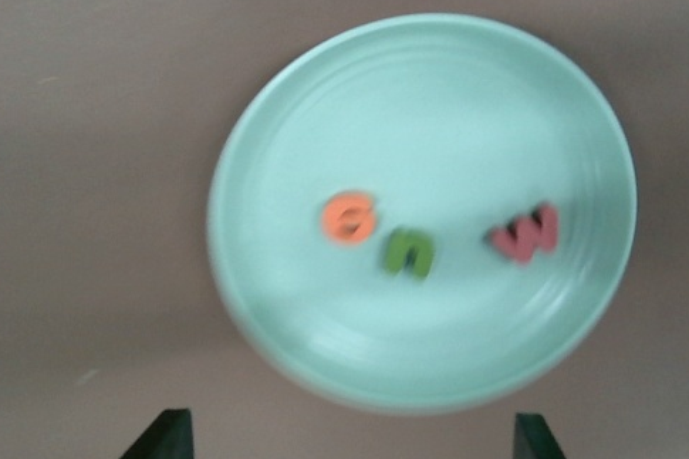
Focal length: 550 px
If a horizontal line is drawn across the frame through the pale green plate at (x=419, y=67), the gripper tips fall below it.
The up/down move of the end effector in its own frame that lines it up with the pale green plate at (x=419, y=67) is 120 millimeters up.
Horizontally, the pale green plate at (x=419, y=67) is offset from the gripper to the right.
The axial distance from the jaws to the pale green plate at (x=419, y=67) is 95 millimeters.
